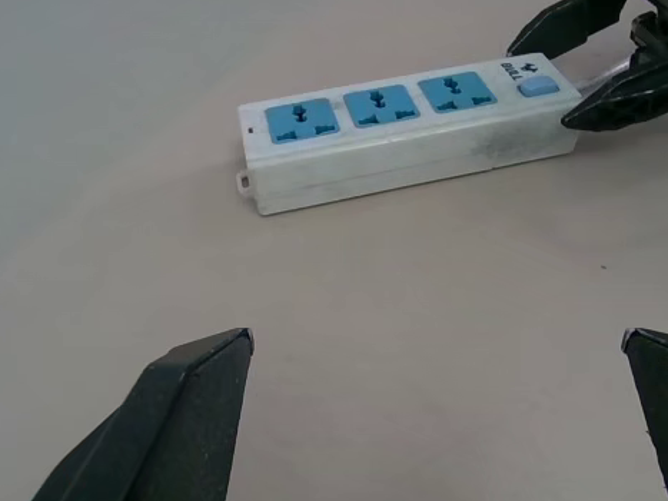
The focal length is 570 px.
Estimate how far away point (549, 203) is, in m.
0.28
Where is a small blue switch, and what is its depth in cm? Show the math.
Location: (537, 86)
Edges: (519, 89), (556, 82)
Size in the image = √((556 - 519)² + (89 - 82)²) = 38 px
True size ≈ 1.9 cm
Distance from the camera = focal length · true size / size in the image = 570 · 1.9 / 38 = 28.5 cm
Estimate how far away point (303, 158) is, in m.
0.26
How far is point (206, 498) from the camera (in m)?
0.08
